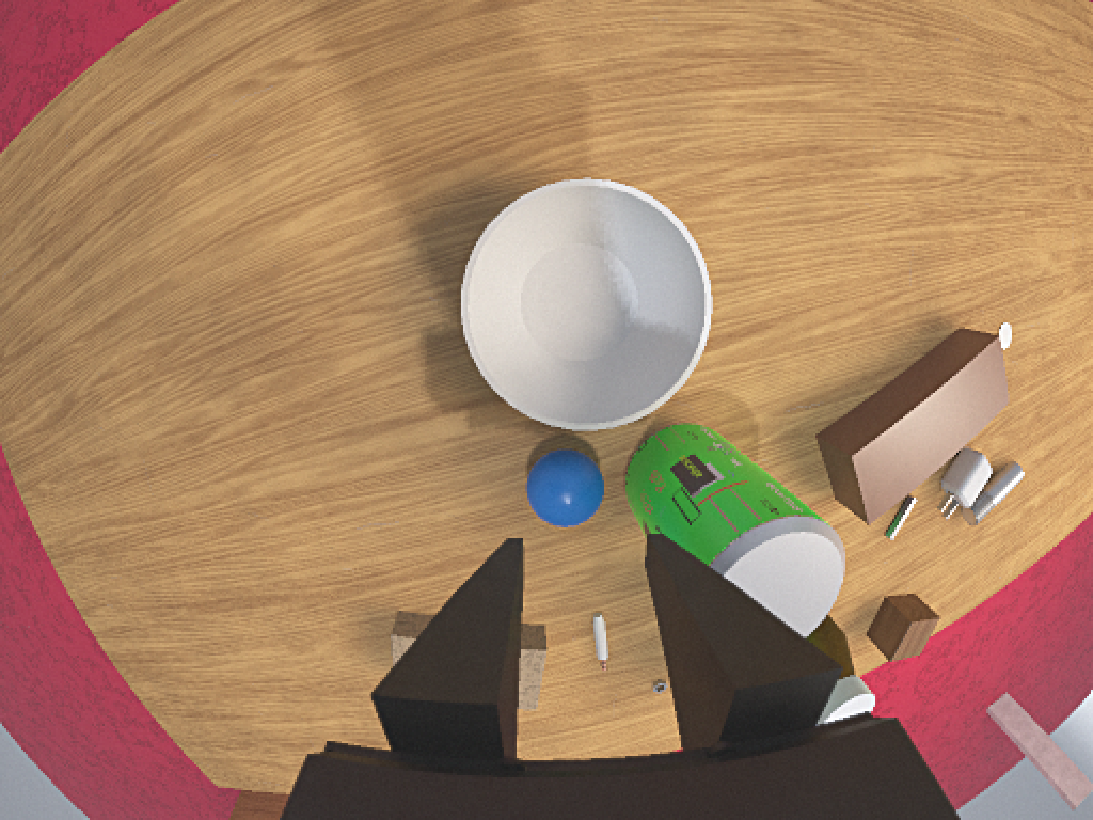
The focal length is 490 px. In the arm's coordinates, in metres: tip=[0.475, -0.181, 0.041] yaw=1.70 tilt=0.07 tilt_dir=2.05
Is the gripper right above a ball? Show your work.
Ball: at (564, 487)
Where the gripper would land: (555, 433)
Error right in the picture ~ 0.001 m
Error up in the picture ~ -0.015 m
Picture right, in the arm's axes = (cos(yaw), sin(yaw)) = (cos(1.70), sin(1.70)) = (-0.129, 0.992)
Picture up, in the arm's axes = (-sin(yaw), cos(yaw)) = (-0.992, -0.129)
Move = error right * picture right + error up * picture up = 0.001 * (-0.129, 0.992) + (-0.015) * (-0.992, -0.129) = (0.015, 0.003) m
New position = tip + move = (0.475, -0.181) + (0.015, 0.003) = (0.490, -0.178) m
Distance to move = sqrt(0.015**2 + 0.003**2) = 0.015 m
Lined up (within 0.02 m)? 0.015 < 0.02, so yes
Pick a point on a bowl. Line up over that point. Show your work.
Bowl: at (585, 304)
Where the gripper would land: (555, 433)
Error right in the picture ~ 0.016 m
Error up in the picture ~ 0.068 m
Picture right, in the arm's axes = (cos(yaw), sin(yaw)) = (cos(1.70), sin(1.70)) = (-0.129, 0.992)
Picture up, in the arm's axes = (-sin(yaw), cos(yaw)) = (-0.992, -0.129)
Move = error right * picture right + error up * picture up = 0.016 * (-0.129, 0.992) + 0.068 * (-0.992, -0.129) = (-0.070, 0.007) m
New position = tip + move = (0.475, -0.181) + (-0.070, 0.007) = (0.405, -0.174) m
Distance to move = sqrt((-0.070)**2 + 0.007**2) = 0.070 m
Lined up to begin with (within 0.02 m)? 0.070 >= 0.02, so no
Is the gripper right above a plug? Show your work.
Plug: at (600, 639)
Where the gripper would land: (555, 433)
Error right in the picture ~ 0.027 m
Error up in the picture ~ -0.139 m
Picture right, in the arm's axes = (cos(yaw), sin(yaw)) = (cos(1.70), sin(1.70)) = (-0.129, 0.992)
Picture up, in the arm's axes = (-sin(yaw), cos(yaw)) = (-0.992, -0.129)
Move = error right * picture right + error up * picture up = 0.027 * (-0.129, 0.992) + (-0.139) * (-0.992, -0.129) = (0.134, 0.045) m
New position = tip + move = (0.475, -0.181) + (0.134, 0.045) = (0.609, -0.136) m
Distance to move = sqrt(0.134**2 + 0.045**2) = 0.141 m
Lined up (within 0.02 m)? 0.141 >= 0.02, so no
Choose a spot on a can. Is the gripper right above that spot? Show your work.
Can: at (737, 522)
Where the gripper would land: (555, 433)
Error right in the picture ~ 0.055 m
Error up in the picture ~ 0.000 m
Picture right, in the arm's axes = (cos(yaw), sin(yaw)) = (cos(1.70), sin(1.70)) = (-0.129, 0.992)
Picture up, in the arm's axes = (-sin(yaw), cos(yaw)) = (-0.992, -0.129)
Move = error right * picture right + error up * picture up = 0.055 * (-0.129, 0.992) + 0.000 * (-0.992, -0.129) = (-0.007, 0.055) m
New position = tip + move = (0.475, -0.181) + (-0.007, 0.055) = (0.468, -0.126) m
Distance to move = sqrt((-0.007)**2 + 0.055**2) = 0.055 m
Lined up (within 0.02 m)? 0.055 >= 0.02, so no
